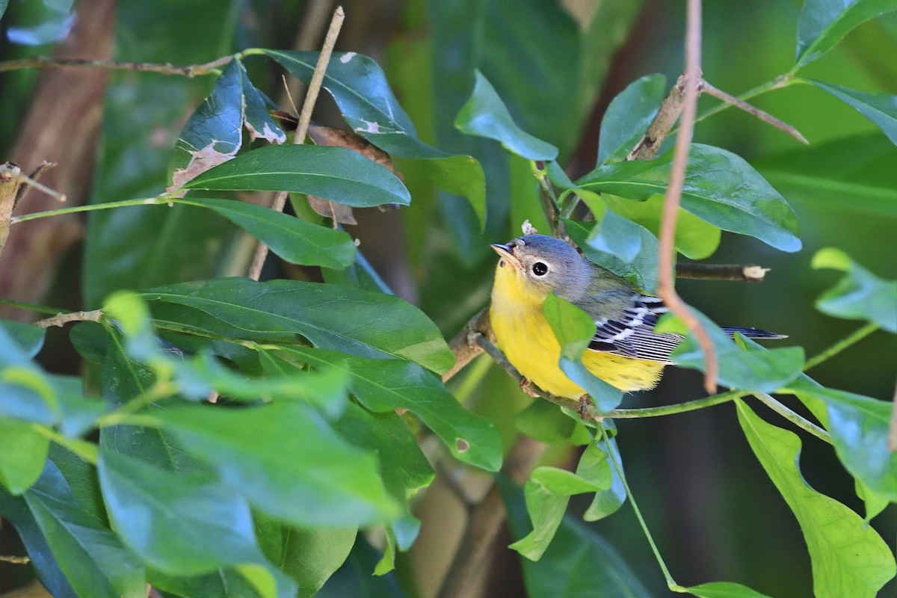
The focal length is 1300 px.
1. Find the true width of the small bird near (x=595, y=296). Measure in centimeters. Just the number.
5.2
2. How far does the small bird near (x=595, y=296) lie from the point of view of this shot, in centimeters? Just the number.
53.1
